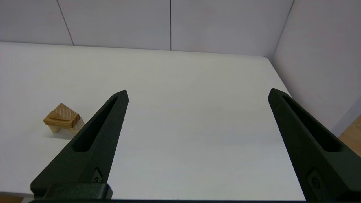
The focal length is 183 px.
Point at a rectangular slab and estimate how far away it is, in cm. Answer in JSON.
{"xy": [66, 121], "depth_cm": 36.2}
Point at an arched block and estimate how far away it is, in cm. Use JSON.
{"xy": [57, 128], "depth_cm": 37.9}
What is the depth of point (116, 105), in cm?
10.5
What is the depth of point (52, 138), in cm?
37.3
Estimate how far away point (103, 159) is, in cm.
8.4
